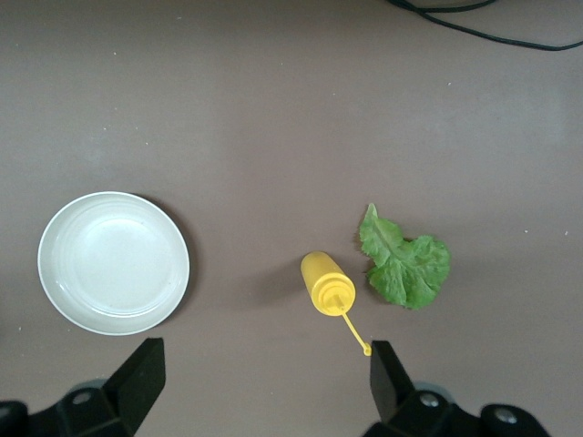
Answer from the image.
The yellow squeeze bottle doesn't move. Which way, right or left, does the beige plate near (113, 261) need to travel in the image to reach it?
right
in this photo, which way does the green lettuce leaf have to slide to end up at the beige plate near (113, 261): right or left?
left
